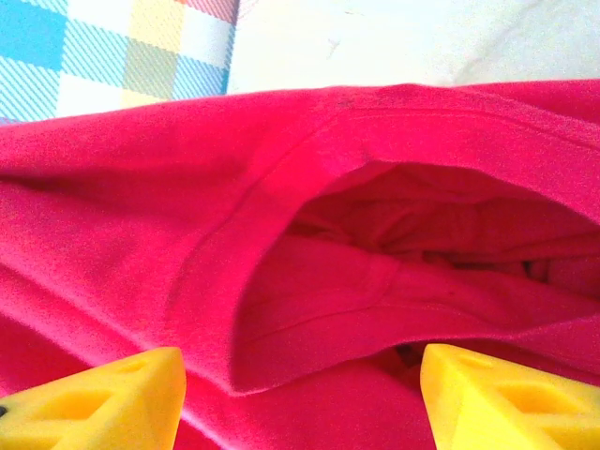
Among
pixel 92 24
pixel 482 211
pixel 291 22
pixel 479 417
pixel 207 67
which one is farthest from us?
pixel 207 67

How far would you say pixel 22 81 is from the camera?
21.89 inches

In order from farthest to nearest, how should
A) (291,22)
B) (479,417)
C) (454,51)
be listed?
(291,22), (454,51), (479,417)

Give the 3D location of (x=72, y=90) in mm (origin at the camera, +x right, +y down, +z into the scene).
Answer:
(-360, -220, 589)

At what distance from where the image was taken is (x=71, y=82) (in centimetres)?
58.7

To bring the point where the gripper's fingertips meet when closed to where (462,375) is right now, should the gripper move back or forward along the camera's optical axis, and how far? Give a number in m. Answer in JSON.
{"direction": "back", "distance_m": 0.021}

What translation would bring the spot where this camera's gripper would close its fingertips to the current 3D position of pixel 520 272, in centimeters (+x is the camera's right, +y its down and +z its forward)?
(11.0, -1.2, 8.8)

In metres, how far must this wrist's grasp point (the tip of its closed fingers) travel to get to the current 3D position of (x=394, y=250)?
0.111

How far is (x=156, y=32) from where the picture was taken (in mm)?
640

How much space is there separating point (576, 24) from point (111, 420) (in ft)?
0.849

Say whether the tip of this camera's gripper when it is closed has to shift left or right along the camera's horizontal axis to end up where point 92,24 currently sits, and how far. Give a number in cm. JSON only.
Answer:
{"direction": "left", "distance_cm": 33.1}

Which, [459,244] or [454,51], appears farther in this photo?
[454,51]

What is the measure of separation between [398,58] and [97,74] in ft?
1.725

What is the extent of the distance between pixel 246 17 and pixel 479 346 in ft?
2.006

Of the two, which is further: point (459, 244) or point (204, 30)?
point (204, 30)

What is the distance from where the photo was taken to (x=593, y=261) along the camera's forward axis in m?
0.163

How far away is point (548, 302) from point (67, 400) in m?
0.175

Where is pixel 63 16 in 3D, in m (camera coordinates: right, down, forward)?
(-0.363, -0.328, 0.570)

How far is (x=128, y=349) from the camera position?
0.429ft

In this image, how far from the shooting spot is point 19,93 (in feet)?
1.824

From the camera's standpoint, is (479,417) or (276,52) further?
(276,52)

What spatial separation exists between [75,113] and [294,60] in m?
0.390

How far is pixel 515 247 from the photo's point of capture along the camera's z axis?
0.177 meters

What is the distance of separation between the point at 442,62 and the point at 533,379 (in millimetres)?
247

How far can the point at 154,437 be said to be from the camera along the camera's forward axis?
0.076 meters

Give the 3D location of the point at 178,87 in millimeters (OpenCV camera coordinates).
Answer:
(-215, -254, 672)

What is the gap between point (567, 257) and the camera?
0.554 feet
